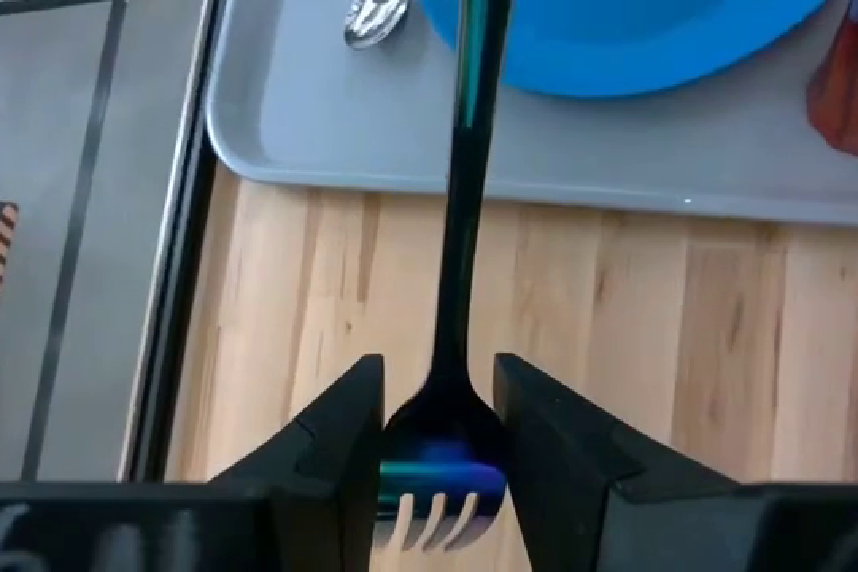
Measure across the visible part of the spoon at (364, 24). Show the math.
Physical size ≈ 3.5 cm
Edge pixels: (345, 24), (398, 24)
Size in pixels = 398 - 345 = 53 px
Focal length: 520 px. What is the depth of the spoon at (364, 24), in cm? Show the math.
Depth = focal length * physical size / size in pixels = 520 * 3.5 / 53 = 34.3 cm
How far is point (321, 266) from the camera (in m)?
0.346
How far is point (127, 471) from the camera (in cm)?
36.6
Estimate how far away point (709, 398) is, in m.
0.256
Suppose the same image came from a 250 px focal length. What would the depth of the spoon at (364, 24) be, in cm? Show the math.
Depth = focal length * physical size / size in pixels = 250 * 3.5 / 53 = 16.5 cm
